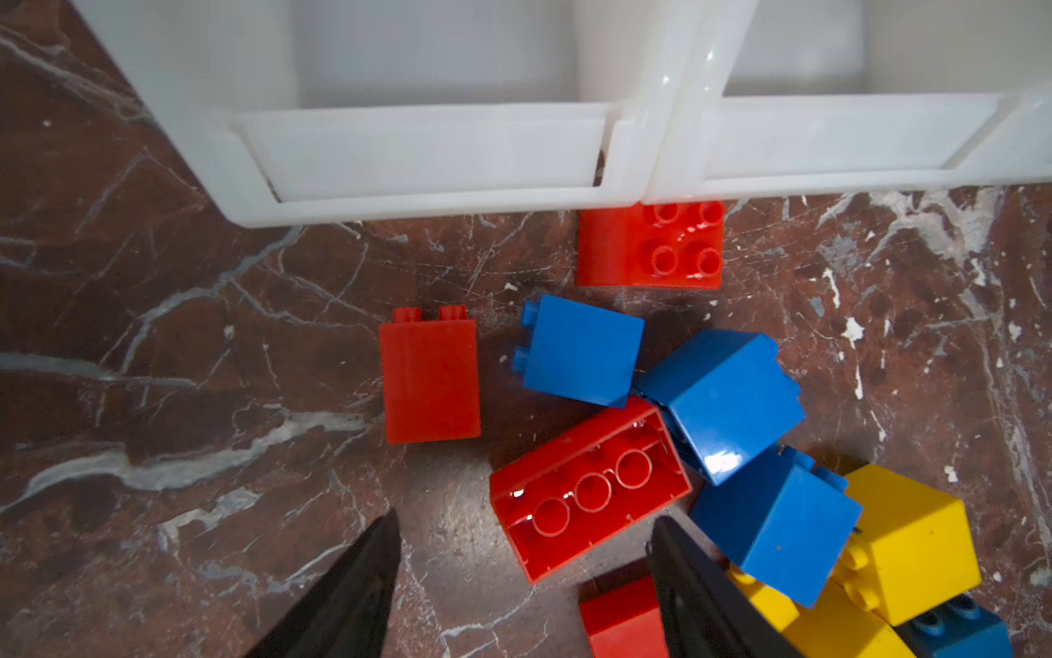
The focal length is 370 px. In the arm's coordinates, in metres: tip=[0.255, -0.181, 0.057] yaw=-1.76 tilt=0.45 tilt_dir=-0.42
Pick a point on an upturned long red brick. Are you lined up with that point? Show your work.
Upturned long red brick: at (589, 495)
Going straight down, the gripper lands at: (509, 481)
Gap right in the image ≈ 0.029 m
Gap up in the image ≈ -0.006 m
Image right, in the arm's axes = (cos(yaw), sin(yaw)) = (cos(-1.76), sin(-1.76)) = (-0.188, -0.982)
Image up, in the arm's axes = (-sin(yaw), cos(yaw)) = (0.982, -0.188)
Move = gap right × image right + gap up × image up = 0.029 × (-0.188, -0.982) + (-0.006) × (0.982, -0.188) = (-0.011, -0.027) m
Goal = tip + move = (0.255, -0.181) + (-0.011, -0.027) = (0.244, -0.208) m
Length of the move = √((-0.011)² + (-0.027)²) = 0.029 m
Lined up (within 0.02 m)? 0.029 ≥ 0.02, so no
